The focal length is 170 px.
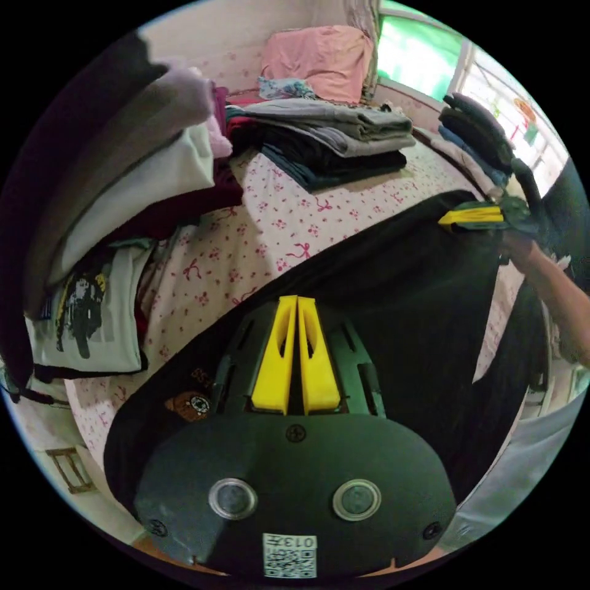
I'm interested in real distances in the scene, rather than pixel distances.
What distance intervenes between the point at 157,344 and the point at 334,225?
0.968ft

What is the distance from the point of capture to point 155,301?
0.625 feet

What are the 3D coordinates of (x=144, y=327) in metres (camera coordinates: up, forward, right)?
(-0.038, 0.174, -0.204)

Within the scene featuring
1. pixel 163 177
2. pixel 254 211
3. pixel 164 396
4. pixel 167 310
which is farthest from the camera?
pixel 254 211

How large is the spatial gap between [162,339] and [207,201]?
0.18 metres

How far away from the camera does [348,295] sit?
0.19 meters

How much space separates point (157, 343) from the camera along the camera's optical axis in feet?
0.57

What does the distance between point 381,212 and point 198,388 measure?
1.148ft

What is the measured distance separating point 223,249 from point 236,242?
0.02 metres

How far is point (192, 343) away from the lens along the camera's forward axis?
14.2cm

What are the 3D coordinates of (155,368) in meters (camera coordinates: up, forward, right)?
(-0.088, 0.164, -0.181)

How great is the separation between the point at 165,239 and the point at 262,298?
0.619ft

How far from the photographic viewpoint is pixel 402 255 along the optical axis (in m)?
0.21

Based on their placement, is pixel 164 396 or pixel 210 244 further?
pixel 210 244

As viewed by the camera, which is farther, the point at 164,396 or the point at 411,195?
the point at 411,195

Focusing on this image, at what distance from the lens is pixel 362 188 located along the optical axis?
0.27 meters

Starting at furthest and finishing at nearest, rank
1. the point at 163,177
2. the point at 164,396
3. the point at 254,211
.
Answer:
the point at 254,211, the point at 164,396, the point at 163,177

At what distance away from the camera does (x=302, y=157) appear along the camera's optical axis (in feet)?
0.78

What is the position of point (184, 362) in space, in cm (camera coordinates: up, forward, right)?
(-5.8, 13.2, -10.3)

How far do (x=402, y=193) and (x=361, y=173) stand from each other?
101 mm

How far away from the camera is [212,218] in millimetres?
236

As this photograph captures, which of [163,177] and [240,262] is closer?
[163,177]

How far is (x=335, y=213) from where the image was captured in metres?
0.25
